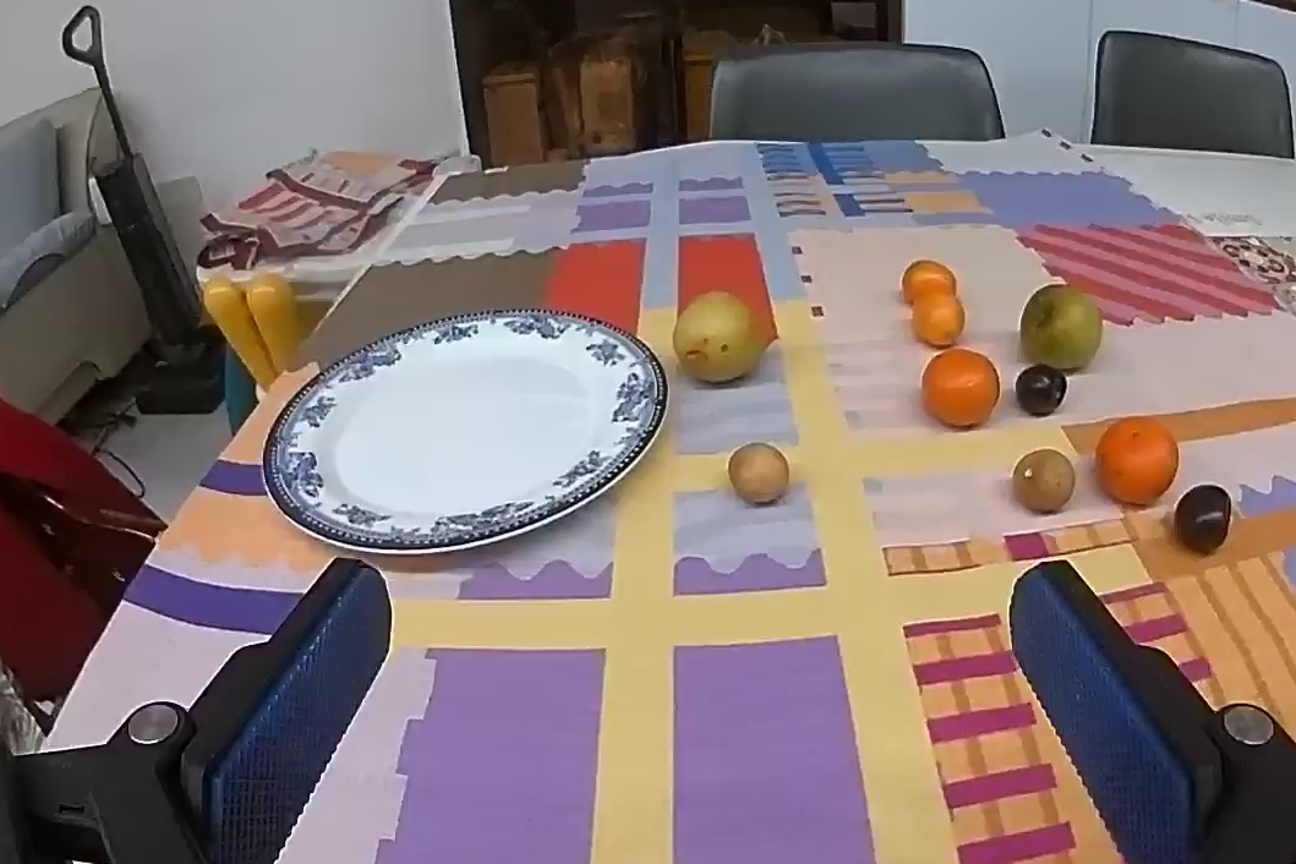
**need width of the yellow pear located at (x=718, y=338)**
~5.0 centimetres.

**What is the Euclidean distance between the yellow pear located at (x=718, y=338) and the green pear located at (x=1061, y=326)?**
~18.8 centimetres.

**In terms of depth, which comes first from the camera: the blue-rimmed white plate located at (x=465, y=427) or the patchwork cloth located at (x=747, y=745)?**
The patchwork cloth.

**how far away is the yellow pear located at (x=718, y=338) from the camera in this shot**
~38.5 centimetres.

